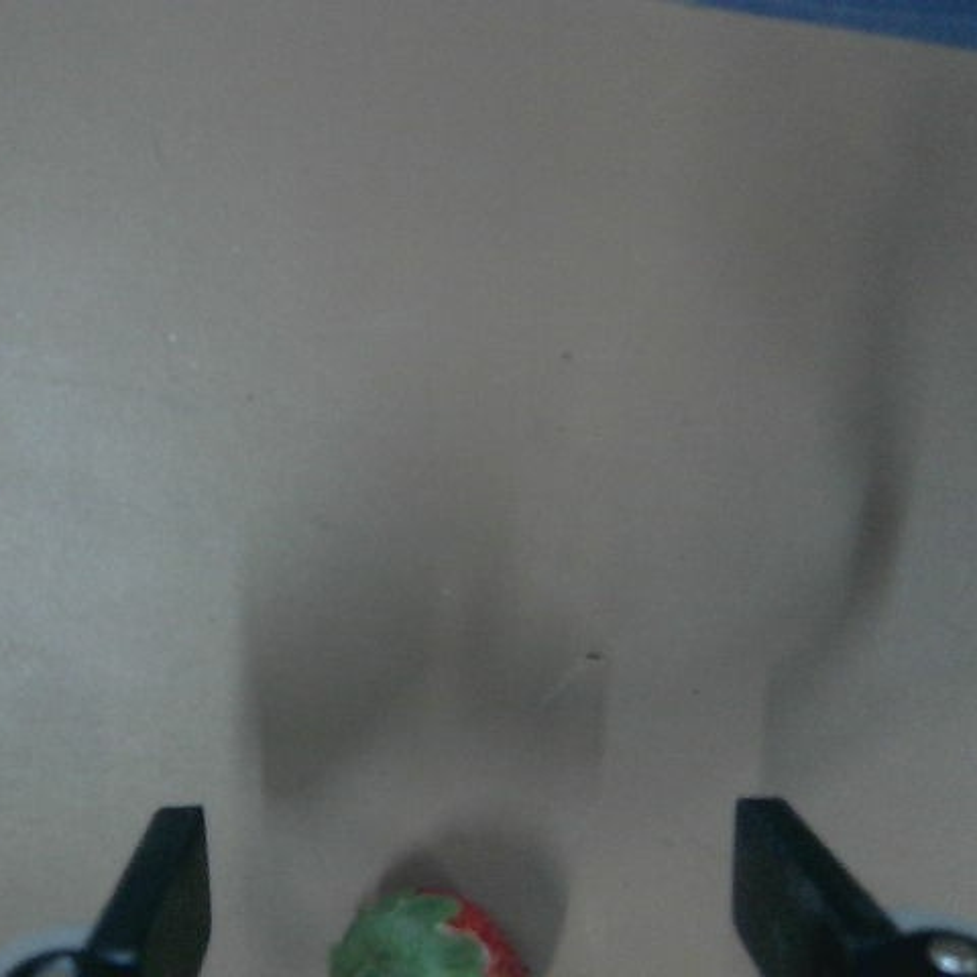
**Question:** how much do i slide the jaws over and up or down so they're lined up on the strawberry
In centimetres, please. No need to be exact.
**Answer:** Left: 1 centimetre; down: 1 centimetre.

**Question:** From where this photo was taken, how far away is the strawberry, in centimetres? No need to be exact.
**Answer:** 15 centimetres.

